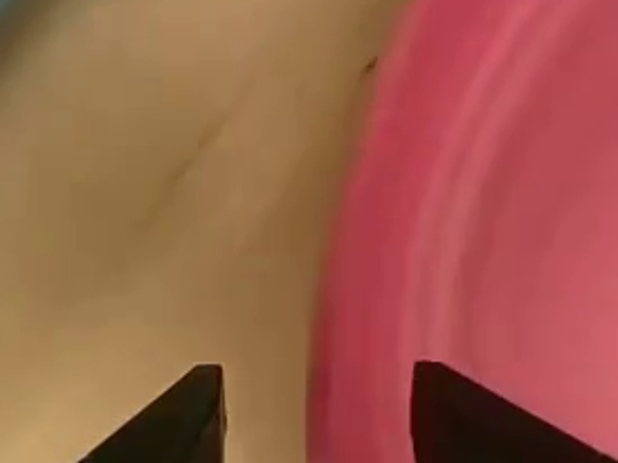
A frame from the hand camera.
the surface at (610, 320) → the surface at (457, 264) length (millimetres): 36
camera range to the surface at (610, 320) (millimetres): 152
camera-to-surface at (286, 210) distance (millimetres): 136
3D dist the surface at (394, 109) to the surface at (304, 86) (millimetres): 17
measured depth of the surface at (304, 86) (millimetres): 133
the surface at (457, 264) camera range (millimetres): 142
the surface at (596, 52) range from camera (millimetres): 147
